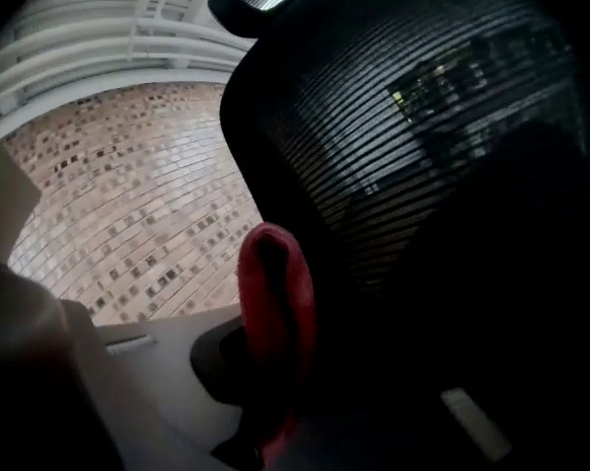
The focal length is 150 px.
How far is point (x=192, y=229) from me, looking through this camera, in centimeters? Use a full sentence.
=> The camera sees point (x=192, y=229) at a depth of 77.7 cm.
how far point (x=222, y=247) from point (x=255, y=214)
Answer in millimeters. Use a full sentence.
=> The vector from point (x=222, y=247) to point (x=255, y=214) has a length of 366 mm.
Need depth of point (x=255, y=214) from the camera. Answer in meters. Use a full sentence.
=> The estimated depth of point (x=255, y=214) from the camera is 1.118 m.
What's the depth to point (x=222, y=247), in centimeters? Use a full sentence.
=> Point (x=222, y=247) has a depth from the camera of 88.2 cm.
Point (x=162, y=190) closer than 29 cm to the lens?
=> No
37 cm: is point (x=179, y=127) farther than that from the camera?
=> Yes
